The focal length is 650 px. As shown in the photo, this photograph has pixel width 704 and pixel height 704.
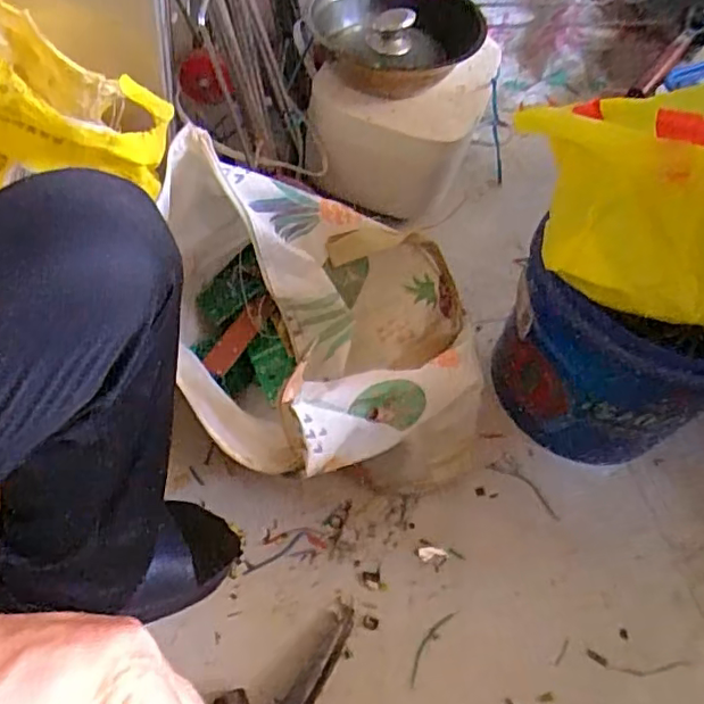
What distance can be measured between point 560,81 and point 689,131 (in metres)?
0.842

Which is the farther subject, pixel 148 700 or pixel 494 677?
pixel 494 677

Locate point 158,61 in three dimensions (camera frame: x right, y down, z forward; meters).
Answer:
(-0.241, -0.362, 0.751)

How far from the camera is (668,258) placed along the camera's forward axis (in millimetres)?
578

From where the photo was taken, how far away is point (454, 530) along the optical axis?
0.776m

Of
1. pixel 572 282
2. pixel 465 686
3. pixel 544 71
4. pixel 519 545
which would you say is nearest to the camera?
pixel 572 282

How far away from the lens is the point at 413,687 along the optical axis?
0.686 metres

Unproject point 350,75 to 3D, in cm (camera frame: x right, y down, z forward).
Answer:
(-0.2, -36.8, 83.0)

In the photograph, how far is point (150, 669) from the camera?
23.6 centimetres

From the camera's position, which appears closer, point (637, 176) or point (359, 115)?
point (637, 176)

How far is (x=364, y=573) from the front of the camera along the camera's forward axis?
0.735 meters

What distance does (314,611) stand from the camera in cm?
70.7

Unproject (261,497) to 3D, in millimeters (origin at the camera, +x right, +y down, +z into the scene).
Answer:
(-108, 165, 757)

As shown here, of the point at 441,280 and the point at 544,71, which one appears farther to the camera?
the point at 544,71

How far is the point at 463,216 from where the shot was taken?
104.9 centimetres

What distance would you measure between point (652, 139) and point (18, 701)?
56.2cm

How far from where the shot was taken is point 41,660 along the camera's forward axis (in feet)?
0.721

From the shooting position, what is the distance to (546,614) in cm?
73.8

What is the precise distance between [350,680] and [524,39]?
120.3 cm

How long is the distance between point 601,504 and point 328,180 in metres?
0.542

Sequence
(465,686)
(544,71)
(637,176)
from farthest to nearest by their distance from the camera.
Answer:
(544,71) → (465,686) → (637,176)

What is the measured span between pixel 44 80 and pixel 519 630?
725 millimetres

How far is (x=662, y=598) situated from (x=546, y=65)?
37.31 inches
